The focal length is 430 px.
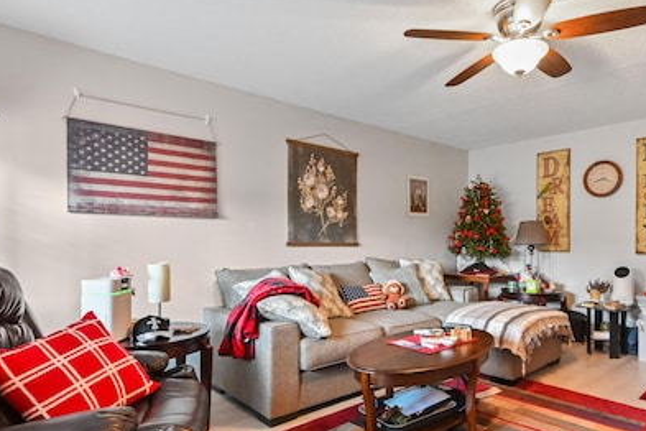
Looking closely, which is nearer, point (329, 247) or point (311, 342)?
point (311, 342)

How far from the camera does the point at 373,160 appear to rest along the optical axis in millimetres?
4752

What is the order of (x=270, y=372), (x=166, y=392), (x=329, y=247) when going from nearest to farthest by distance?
(x=166, y=392)
(x=270, y=372)
(x=329, y=247)

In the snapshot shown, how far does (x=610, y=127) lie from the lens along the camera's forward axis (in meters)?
4.21

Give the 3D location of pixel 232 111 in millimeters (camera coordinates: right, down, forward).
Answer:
(-696, -847, 3860)

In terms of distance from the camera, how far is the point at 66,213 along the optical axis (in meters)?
3.17

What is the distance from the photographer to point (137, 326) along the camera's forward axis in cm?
271

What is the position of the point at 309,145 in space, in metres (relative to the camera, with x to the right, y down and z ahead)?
(-0.08, -0.65, 4.27)

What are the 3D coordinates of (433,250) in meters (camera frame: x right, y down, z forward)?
(1.41, 0.45, 5.25)

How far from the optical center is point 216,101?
3786mm

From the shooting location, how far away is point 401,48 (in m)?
2.87

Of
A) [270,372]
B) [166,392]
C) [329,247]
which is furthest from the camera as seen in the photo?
[329,247]

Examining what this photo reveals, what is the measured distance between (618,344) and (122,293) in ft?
13.3

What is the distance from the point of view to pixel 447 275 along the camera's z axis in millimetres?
5005

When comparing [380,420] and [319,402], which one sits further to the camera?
[319,402]

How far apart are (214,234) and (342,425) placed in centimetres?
186

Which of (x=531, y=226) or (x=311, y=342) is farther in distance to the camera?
(x=531, y=226)

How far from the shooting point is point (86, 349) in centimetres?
195

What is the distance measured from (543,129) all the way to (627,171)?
0.99 metres

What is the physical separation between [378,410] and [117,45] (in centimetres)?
285

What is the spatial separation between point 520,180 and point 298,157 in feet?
9.22

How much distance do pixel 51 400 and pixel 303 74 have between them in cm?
259

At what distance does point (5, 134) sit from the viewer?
3024mm
